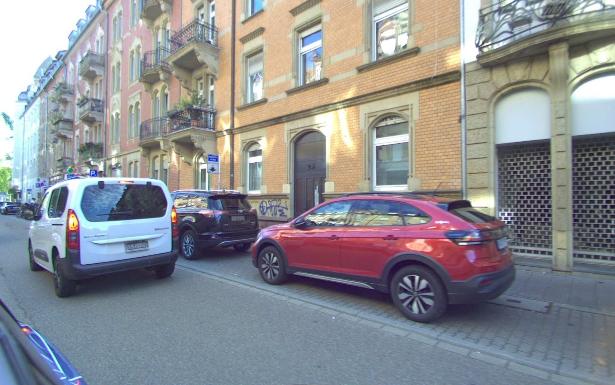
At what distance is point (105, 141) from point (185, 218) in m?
22.7

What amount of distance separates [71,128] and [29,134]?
27874mm

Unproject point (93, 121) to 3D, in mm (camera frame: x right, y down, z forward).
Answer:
(-16945, -5540, 25900)

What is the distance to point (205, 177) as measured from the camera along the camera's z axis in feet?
47.7

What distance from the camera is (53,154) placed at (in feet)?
125

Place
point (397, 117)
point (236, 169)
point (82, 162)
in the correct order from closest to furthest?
1. point (397, 117)
2. point (236, 169)
3. point (82, 162)

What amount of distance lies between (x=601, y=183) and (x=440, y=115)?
3.22 m

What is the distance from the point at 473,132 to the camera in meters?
6.90

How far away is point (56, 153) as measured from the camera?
35652 millimetres

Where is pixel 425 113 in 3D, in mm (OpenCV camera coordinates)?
(2938, -1812, 7677)

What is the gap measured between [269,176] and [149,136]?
10469 millimetres

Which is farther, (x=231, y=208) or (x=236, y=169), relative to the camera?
(x=236, y=169)

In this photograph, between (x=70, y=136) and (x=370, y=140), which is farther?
(x=70, y=136)

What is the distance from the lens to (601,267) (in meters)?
5.92

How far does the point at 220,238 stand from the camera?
745 centimetres

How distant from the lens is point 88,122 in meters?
26.3

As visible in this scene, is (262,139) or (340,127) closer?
(340,127)

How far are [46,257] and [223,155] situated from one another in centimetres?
834

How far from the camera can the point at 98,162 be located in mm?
24706

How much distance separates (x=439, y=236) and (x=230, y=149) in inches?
417

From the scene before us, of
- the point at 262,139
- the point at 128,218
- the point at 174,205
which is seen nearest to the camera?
the point at 128,218

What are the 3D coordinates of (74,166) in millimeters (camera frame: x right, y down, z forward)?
(-21558, -2303, 30195)

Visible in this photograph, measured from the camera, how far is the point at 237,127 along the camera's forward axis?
1279cm
